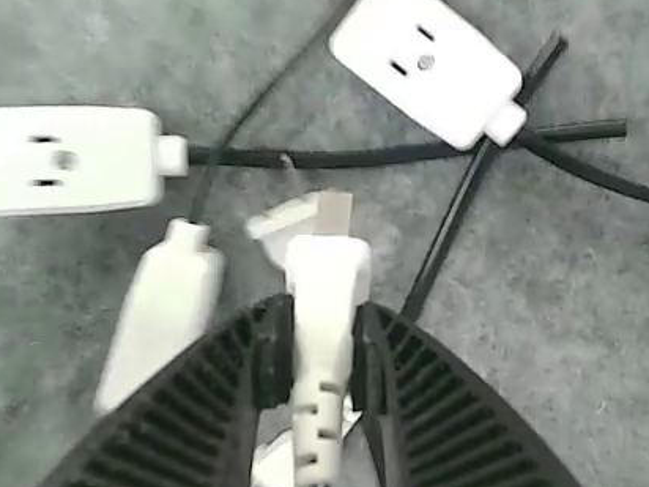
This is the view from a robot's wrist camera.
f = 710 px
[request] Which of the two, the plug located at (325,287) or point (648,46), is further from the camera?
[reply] point (648,46)
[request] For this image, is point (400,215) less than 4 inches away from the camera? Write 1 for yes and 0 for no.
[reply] 0
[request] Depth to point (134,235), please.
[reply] 8.9 inches
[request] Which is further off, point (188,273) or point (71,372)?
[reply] point (71,372)
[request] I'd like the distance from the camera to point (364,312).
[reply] 4.8 inches
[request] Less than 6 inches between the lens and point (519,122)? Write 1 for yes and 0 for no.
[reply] 0
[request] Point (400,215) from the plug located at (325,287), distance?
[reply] 4.1 inches
